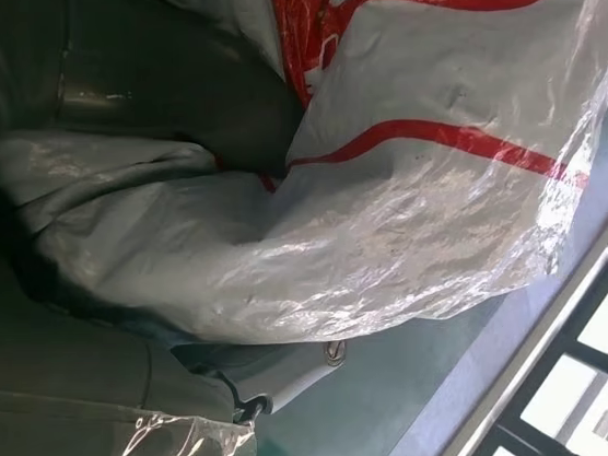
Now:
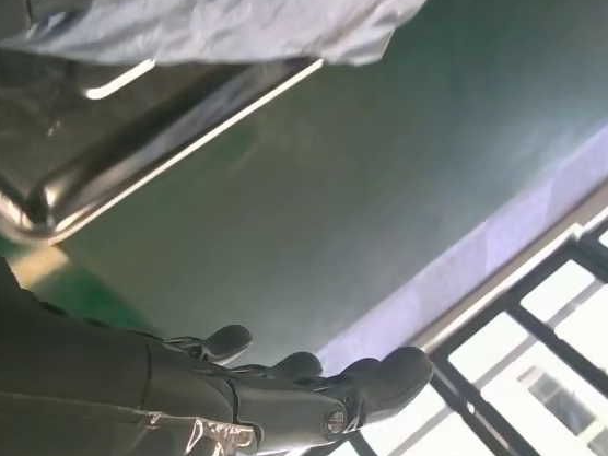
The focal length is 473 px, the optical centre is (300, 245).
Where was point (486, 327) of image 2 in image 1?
[551, 372]
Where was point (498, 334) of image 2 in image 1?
[563, 379]
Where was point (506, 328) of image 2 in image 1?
[570, 371]
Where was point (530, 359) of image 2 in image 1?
[604, 400]
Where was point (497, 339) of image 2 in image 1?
[564, 385]
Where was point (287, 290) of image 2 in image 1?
[382, 346]
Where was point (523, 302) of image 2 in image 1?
[580, 338]
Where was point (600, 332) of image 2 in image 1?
out of view
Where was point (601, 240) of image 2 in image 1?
out of view
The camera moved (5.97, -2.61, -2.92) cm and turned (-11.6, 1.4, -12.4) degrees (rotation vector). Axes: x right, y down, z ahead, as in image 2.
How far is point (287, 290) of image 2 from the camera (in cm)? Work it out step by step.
Match in image 1: (382, 346)
Lens distortion: small
With the camera's turn undone = (382, 346) rotated by (11.6, -1.4, 12.4) degrees = (356, 263)
Disparity in x = 356 - 287 = 69 px
Pixels from centre = 356 - 300 = 56 px
Depth = (focal length * move right - pixels from centre * move ahead) / disparity = (473 * 5.97 - 56 * (-2.92)) / 69 = (2823.81 - (-163.52)) / 69 = 2987.33 / 69 = 43.3 cm
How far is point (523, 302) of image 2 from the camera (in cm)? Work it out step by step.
Match in image 1: (580, 338)
Lens distortion: small
With the camera's turn undone = (580, 338) rotated by (11.6, -1.4, 12.4) degrees = (541, 295)
Disparity in x = 541 - 523 = 18 px
Pixels from centre = 541 - 300 = 241 px
Depth = (focal length * move right - pixels from centre * move ahead) / disparity = (473 * 5.97 - 241 * (-2.92)) / 18 = (2823.81 - (-703.72)) / 18 = 3527.53 / 18 = 196.0 cm
